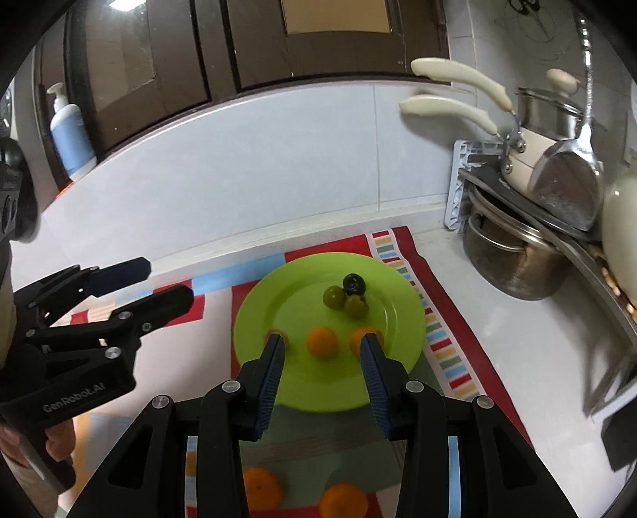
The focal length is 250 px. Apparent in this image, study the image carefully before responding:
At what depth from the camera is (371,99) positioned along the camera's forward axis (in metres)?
0.258

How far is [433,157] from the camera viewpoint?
1.079 ft

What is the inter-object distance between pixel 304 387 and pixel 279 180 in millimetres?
259

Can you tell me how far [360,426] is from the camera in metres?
0.198

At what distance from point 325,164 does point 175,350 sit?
1.078 ft

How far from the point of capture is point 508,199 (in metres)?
0.224

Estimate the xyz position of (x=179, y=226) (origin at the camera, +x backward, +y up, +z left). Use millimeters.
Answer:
(-321, 71, 214)

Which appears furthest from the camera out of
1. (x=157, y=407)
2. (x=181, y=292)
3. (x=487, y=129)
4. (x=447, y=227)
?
(x=447, y=227)

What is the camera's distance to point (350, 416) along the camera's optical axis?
0.680 ft

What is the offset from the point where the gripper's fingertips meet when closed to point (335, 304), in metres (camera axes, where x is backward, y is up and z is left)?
(-0.161, 0.000, -0.014)

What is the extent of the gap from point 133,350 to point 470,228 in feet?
1.328

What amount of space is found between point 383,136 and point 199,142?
0.247 meters

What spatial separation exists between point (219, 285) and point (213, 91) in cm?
30.0

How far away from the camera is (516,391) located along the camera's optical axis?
0.182 m

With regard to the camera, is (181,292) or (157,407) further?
(181,292)

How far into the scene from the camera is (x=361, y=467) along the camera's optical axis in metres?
0.168

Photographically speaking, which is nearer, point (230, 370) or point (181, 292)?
point (181, 292)

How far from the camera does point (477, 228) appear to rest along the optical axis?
0.791ft

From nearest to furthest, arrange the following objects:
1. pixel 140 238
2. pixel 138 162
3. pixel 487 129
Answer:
pixel 487 129
pixel 138 162
pixel 140 238

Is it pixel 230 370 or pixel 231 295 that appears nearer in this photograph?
pixel 230 370

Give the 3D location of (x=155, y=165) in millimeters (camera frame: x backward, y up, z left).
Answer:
(-252, 145, 225)

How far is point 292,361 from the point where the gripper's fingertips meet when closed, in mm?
143

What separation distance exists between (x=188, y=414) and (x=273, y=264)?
12.10 inches

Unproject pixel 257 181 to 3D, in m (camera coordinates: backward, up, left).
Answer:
(-0.308, 0.125, 0.087)

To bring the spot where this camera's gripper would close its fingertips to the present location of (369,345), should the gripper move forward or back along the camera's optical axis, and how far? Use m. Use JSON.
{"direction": "back", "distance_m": 0.027}

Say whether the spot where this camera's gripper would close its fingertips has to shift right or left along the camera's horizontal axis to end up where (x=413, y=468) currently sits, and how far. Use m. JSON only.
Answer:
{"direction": "right", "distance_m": 0.020}

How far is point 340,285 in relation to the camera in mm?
326
